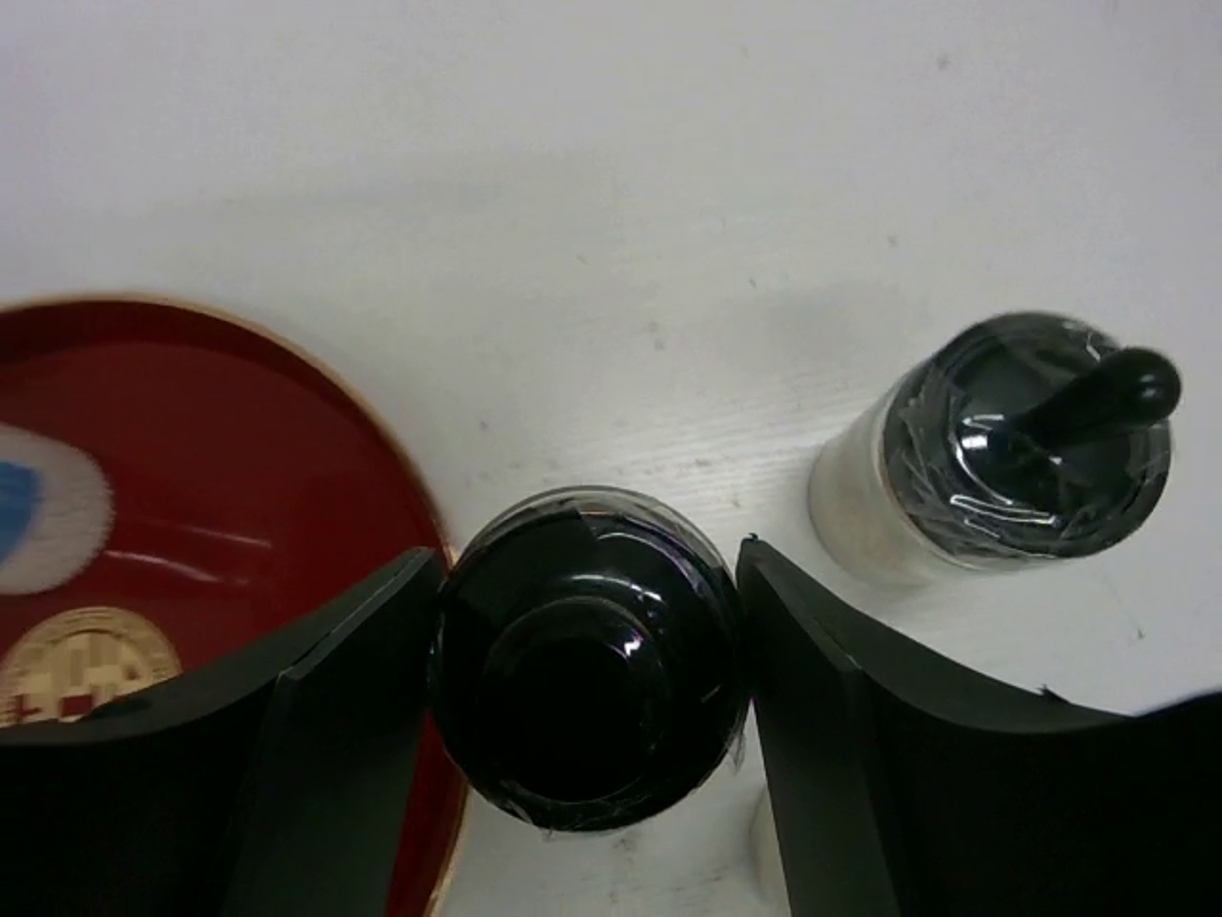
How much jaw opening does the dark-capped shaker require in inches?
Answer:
2.0 inches
